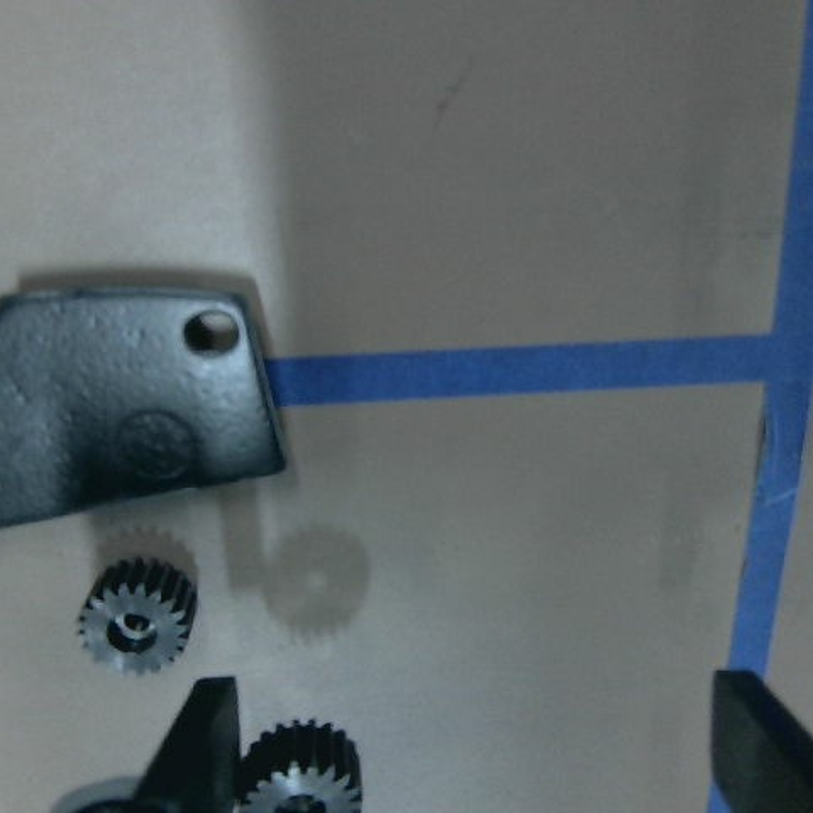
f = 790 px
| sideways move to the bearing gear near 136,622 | 6.8 cm to the left |
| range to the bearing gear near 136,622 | 15.9 cm |
